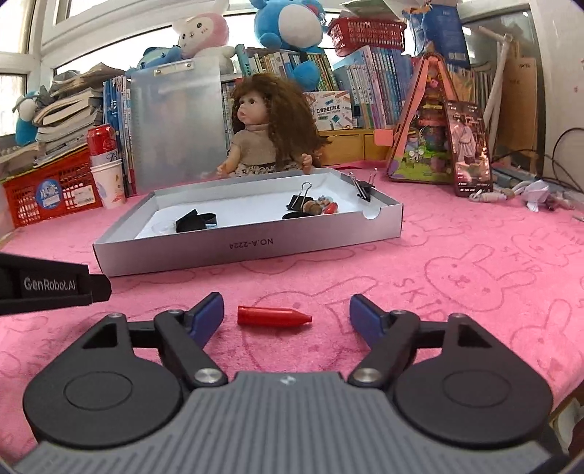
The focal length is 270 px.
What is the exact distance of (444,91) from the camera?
38.3 cm

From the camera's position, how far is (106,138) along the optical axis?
0.451m

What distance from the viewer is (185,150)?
574 mm

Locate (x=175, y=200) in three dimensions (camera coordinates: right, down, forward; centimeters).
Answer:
(-18.9, -5.4, 42.5)

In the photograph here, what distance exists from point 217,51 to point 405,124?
498 mm

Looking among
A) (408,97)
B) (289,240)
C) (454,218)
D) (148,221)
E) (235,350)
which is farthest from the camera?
(408,97)

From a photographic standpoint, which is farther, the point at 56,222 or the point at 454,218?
the point at 56,222

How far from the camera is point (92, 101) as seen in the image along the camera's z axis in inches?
18.26

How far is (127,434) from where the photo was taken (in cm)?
3.3

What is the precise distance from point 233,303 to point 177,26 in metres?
0.843

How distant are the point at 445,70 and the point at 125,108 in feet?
2.232

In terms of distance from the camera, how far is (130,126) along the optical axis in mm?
530

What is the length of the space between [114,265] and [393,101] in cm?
72.8

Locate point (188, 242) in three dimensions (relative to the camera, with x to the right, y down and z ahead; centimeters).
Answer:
(-8.5, 0.9, 22.2)

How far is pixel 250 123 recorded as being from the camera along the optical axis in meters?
0.499

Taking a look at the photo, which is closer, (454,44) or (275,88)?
(275,88)

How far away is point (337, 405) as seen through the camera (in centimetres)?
4.6

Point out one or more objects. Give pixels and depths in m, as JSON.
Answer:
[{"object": "red crayon", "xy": [274, 315], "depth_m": 0.155}, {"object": "cloth", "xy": [474, 255], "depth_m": 0.214}]
